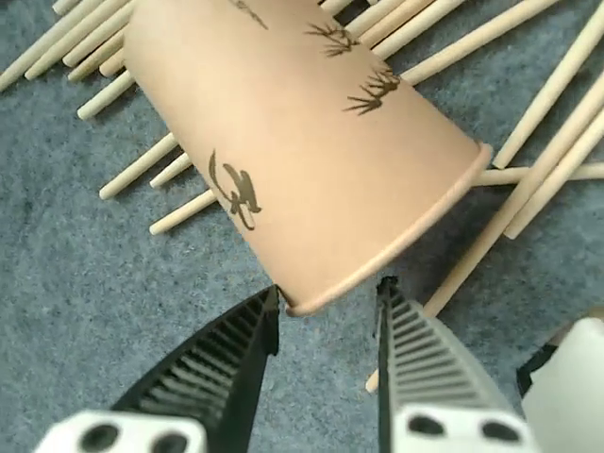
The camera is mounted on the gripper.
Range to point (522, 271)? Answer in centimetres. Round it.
Point (522, 271) sits about 15 centimetres away.
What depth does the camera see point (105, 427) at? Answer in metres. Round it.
0.07 metres, roughly.
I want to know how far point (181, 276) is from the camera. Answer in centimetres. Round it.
Approximately 20 centimetres.
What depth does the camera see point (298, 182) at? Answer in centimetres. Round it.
Close to 10 centimetres.
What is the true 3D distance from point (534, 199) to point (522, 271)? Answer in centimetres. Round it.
3 centimetres
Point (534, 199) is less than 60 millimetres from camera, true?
Nope.
